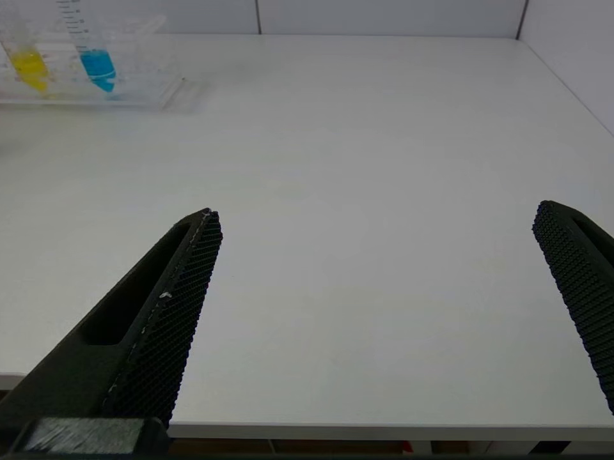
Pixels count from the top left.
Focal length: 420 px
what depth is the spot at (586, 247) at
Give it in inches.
4

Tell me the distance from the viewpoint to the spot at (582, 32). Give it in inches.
19

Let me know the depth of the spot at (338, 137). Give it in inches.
18

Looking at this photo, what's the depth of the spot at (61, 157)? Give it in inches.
18

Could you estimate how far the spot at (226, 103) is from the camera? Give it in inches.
21

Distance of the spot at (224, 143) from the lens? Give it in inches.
18

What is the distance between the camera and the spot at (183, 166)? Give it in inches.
17

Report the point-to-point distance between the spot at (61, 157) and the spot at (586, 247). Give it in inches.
19

